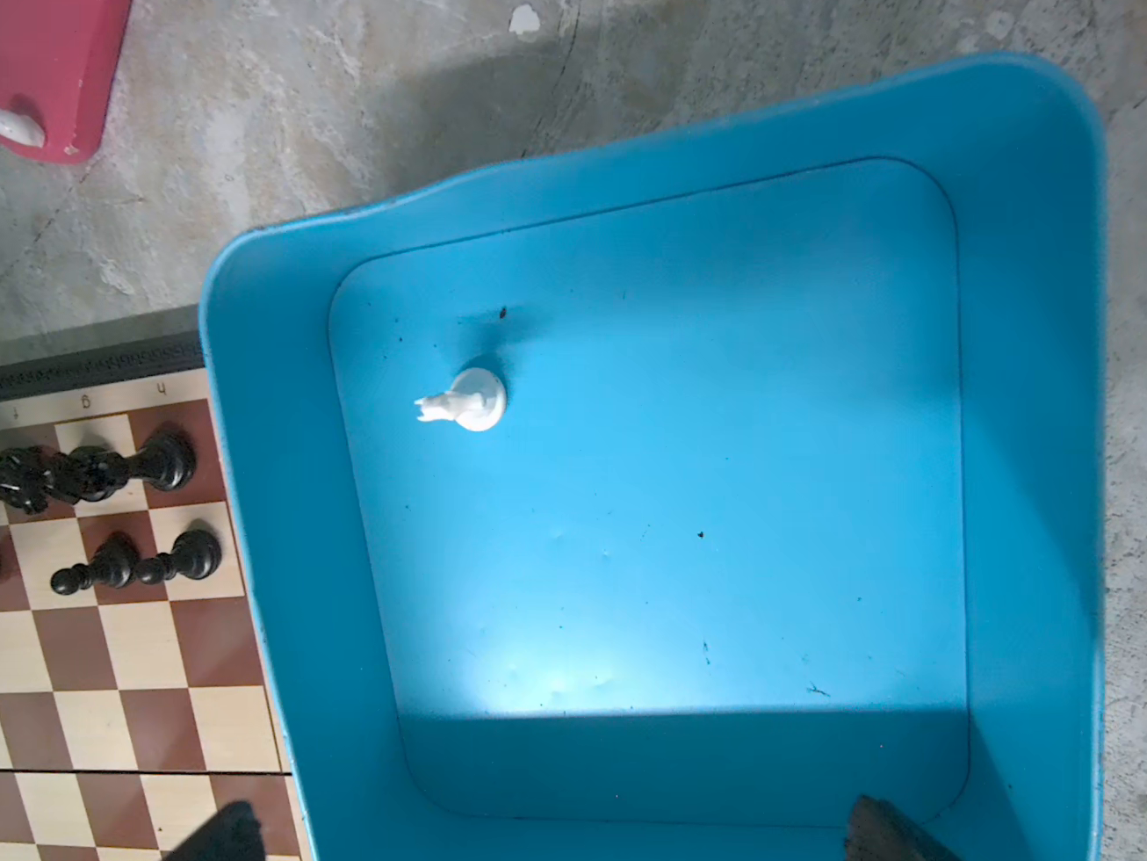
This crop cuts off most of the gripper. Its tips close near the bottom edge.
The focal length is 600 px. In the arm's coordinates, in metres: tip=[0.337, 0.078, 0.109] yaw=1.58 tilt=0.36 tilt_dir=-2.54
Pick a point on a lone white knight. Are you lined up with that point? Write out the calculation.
Lone white knight: pixel (465, 401)
Going straight down, the gripper lands at: (611, 609)
Error right in the picture ≈ -0.037 m
Error up in the picture ≈ 0.062 m
Picture right, in the arm's axes = (cos(yaw), sin(yaw)) = (cos(1.58), sin(1.58)) = (-0.009, 1.000)
Picture up, in the arm's axes = (-sin(yaw), cos(yaw)) = (-1.000, -0.009)
Move = error right · picture right + error up · picture up = -0.037 · (-0.009, 1.000) + 0.062 · (-1.000, -0.009) = (-0.062, -0.038) m
Target = tip + move = (0.337, 0.078) + (-0.062, -0.038) = (0.275, 0.040) m
Distance to move = √((-0.062)² + (-0.038)²) = 0.073 m
Lined up (within 0.02 m)? 0.073 ≥ 0.02, so no
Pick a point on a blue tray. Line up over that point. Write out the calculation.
Blue tray: pixel (1036, 434)
Going straight down, the gripper lands at: (611, 609)
Error right in the picture ≈ 0.095 m
Error up in the picture ≈ 0.057 m
Picture right, in the arm's axes = (cos(yaw), sin(yaw)) = (cos(1.58), sin(1.58)) = (-0.009, 1.000)
Picture up, in the arm's axes = (-sin(yaw), cos(yaw)) = (-1.000, -0.009)
Move = error right · picture right + error up · picture up = 0.095 · (-0.009, 1.000) + 0.057 · (-1.000, -0.009) = (-0.058, 0.094) m
Target = tip + move = (0.337, 0.078) + (-0.058, 0.094) = (0.279, 0.172) m
Distance to move = √((-0.058)² + 0.094²) = 0.110 m
Already lined up (within 0.02 m)? 0.110 ≥ 0.02, so no
